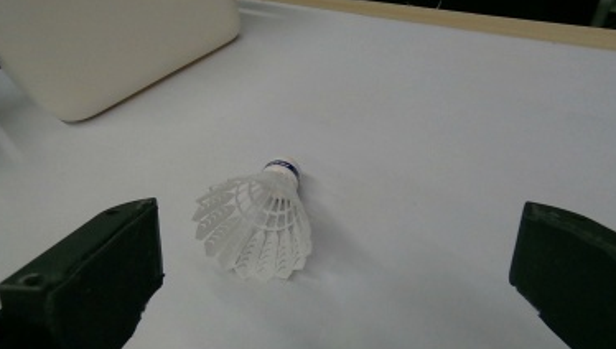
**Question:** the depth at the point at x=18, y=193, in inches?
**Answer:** Around 11 inches

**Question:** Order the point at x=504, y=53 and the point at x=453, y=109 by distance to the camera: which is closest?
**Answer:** The point at x=453, y=109

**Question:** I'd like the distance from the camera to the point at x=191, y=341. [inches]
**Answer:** Around 7 inches

